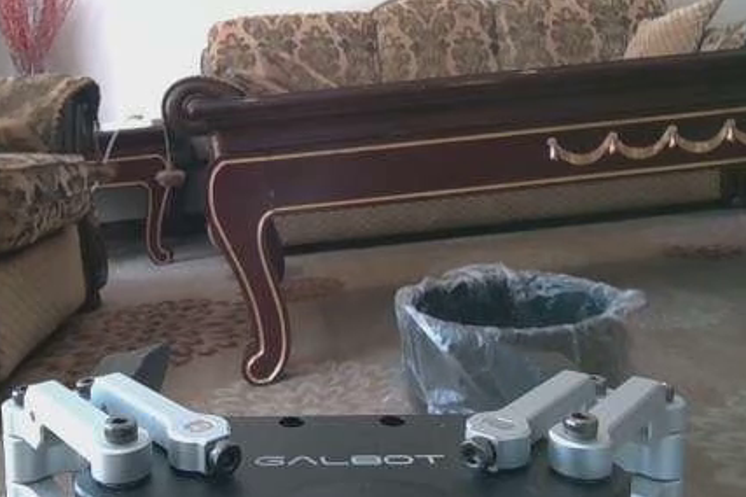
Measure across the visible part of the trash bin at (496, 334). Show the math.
Real size: about 21.9 cm
Edge pixels: (402, 351), (638, 309)
Size in the image = sqrt((638 - 402)^2 + (351 - 309)^2) = 240 px
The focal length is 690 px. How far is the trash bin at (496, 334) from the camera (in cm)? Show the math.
Depth = focal length * real size / size in the image = 690 * 21.9 / 240 = 63.0 cm
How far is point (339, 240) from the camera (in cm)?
243.1
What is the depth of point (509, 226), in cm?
246.8
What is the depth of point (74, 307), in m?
1.74
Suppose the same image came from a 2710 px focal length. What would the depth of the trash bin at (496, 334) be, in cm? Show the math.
Depth = focal length * real size / size in the image = 2710 * 21.9 / 240 = 247.3 cm
